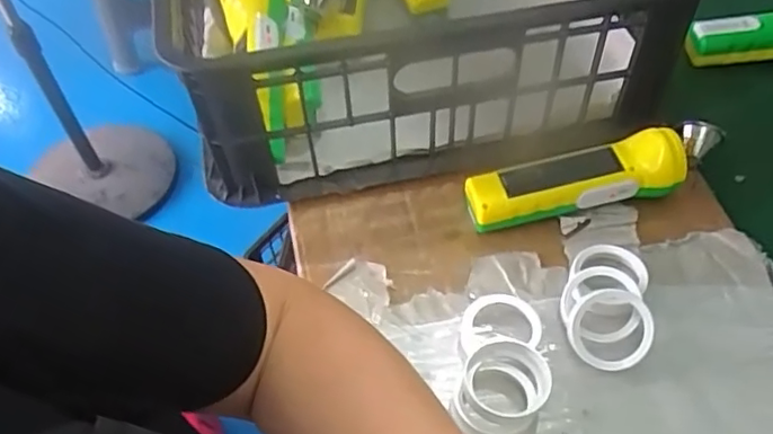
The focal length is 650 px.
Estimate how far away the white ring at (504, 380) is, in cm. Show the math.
Endpoints: (460, 380), (552, 380)
Actual size ≈ 5.8 cm
Apparent size = 552 - 460 = 92 px
Distance from the camera = focal length · actual size / apparent size = 650 · 5.8 / 92 = 41.0 cm
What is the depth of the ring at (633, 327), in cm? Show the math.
Endpoints: (564, 329), (655, 329)
Actual size ≈ 5.9 cm
Apparent size = 655 - 564 = 91 px
Distance from the camera = focal length · actual size / apparent size = 650 · 5.9 / 91 = 42.1 cm
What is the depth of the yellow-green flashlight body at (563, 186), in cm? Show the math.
Endpoints: (469, 213), (687, 153)
Actual size ≈ 17.3 cm
Apparent size = √((687 - 469)² + (213 - 153)²) = 226 px
Distance from the camera = focal length · actual size / apparent size = 650 · 17.3 / 226 = 49.8 cm
